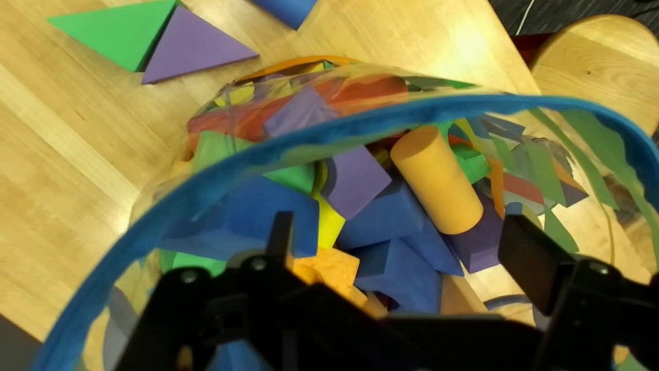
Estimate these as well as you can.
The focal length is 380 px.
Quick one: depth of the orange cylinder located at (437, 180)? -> It's roughly 26 centimeters from the lens.
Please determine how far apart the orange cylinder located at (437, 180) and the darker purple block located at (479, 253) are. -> Close to 8 centimeters.
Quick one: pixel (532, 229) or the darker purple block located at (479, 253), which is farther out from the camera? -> The darker purple block located at (479, 253) is further away.
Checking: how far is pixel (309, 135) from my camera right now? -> I'd estimate 10 centimeters.
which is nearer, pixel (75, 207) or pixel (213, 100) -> Pixel (213, 100), I think.
